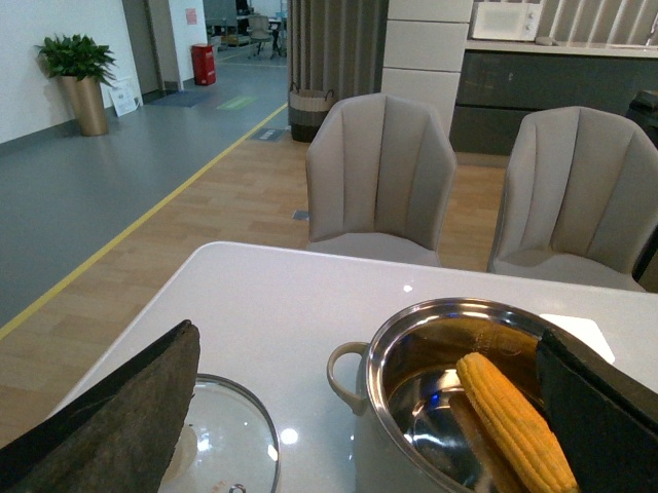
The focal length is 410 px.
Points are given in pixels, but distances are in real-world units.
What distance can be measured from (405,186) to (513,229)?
0.37 m

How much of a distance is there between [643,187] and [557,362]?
1.42 meters

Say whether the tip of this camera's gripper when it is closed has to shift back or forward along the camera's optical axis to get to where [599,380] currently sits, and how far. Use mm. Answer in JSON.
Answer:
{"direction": "back", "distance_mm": 23}

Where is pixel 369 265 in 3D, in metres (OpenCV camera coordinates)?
(0.080, 0.026, 0.790)

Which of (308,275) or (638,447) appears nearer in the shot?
(638,447)

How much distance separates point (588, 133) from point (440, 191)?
458 millimetres

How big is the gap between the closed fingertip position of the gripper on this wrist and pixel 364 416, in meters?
0.29

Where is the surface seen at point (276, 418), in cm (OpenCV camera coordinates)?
(-6.3, 20.3, 49.9)

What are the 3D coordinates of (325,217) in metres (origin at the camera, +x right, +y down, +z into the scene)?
(-0.009, -0.121, 1.422)

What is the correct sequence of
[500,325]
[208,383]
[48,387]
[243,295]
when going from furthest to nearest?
[48,387], [243,295], [208,383], [500,325]

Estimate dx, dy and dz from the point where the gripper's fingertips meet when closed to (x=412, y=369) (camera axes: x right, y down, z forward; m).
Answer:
(0.083, 0.106, 0.343)

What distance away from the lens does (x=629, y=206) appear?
1.23 metres

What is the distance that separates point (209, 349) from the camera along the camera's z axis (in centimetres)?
59.8

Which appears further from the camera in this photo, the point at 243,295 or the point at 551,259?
the point at 551,259

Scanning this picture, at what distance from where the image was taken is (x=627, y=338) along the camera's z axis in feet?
2.09

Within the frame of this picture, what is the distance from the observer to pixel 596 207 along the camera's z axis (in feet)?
4.20

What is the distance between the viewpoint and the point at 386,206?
1455mm

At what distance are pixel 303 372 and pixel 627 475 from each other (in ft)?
1.68

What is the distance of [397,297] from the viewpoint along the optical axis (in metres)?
0.71

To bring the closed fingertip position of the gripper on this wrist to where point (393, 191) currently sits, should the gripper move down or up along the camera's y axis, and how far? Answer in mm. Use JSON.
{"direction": "up", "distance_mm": 230}

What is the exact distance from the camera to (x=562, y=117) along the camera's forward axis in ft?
3.94

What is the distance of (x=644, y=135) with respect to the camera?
116.7 centimetres

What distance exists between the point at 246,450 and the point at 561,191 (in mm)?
1233

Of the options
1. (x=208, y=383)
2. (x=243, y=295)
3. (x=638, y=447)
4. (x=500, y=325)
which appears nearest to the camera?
(x=638, y=447)

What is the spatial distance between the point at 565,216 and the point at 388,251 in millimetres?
582

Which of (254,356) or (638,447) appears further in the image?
(254,356)

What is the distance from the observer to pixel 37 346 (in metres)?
1.65
